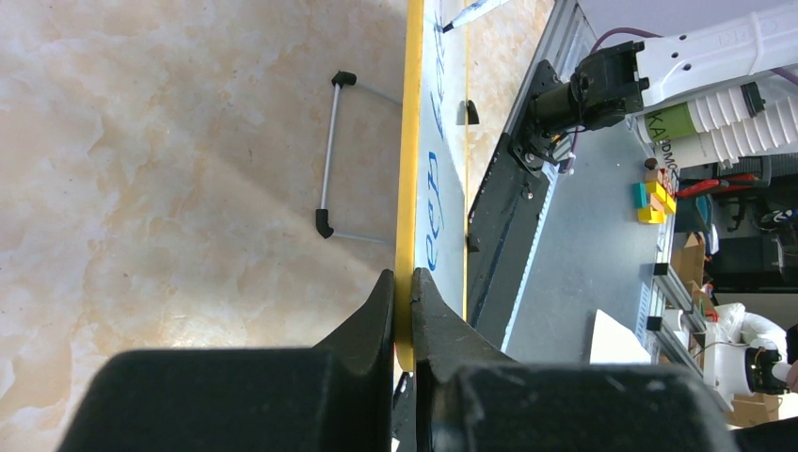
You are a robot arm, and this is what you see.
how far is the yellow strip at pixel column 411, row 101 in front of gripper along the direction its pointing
Around 0.055 m.

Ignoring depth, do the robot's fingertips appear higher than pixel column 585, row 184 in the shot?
No.

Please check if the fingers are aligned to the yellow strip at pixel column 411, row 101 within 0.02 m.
No.

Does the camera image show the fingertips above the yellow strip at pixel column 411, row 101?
No.

